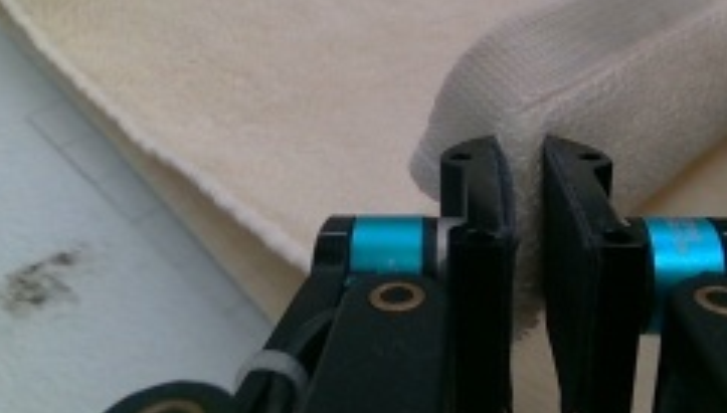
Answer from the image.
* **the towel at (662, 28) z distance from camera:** 6 in
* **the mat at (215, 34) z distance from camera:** 11 in
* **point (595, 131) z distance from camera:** 5 in
